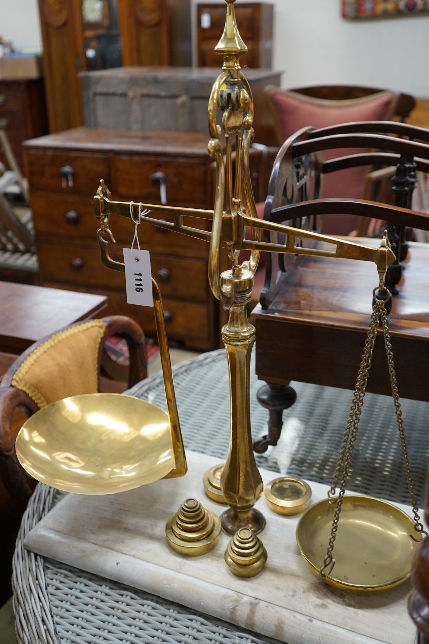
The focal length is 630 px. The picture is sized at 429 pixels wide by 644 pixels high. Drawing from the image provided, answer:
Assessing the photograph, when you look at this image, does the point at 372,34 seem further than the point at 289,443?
Yes

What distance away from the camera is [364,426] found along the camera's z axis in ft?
4.31

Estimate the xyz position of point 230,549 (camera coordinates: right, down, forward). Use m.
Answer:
(0.02, 0.30, 0.85)

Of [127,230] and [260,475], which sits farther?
[127,230]

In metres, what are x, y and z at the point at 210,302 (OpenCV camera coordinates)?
(-0.02, -0.08, 2.45)

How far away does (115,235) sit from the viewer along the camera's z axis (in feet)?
8.26

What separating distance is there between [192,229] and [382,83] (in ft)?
12.4

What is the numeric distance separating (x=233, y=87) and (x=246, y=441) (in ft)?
1.45

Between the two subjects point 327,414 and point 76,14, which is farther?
point 76,14

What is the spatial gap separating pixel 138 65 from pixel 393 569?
12.5ft

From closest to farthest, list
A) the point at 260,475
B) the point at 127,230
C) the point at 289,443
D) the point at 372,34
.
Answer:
the point at 260,475
the point at 289,443
the point at 127,230
the point at 372,34

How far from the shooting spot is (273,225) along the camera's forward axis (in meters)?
0.71

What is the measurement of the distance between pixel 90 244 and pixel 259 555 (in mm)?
1948

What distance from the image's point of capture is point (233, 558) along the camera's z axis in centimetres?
83

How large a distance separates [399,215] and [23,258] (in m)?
2.58

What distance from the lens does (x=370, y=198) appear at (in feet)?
7.01

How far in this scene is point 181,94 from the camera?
8.62 feet

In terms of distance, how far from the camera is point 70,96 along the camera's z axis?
4.28 m

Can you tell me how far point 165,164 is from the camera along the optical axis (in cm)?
233

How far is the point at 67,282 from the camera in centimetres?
270

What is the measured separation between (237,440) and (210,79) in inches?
81.3

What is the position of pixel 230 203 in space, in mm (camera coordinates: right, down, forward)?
(18, -137, 722)

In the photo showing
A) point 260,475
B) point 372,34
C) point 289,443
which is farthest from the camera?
point 372,34
